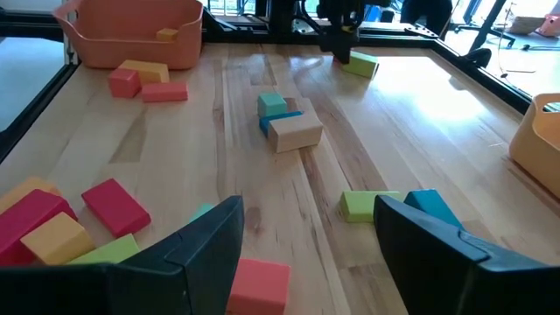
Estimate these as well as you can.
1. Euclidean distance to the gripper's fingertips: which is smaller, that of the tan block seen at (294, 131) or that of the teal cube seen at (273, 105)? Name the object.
the tan block
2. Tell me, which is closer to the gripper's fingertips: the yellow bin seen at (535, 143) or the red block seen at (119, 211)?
the red block
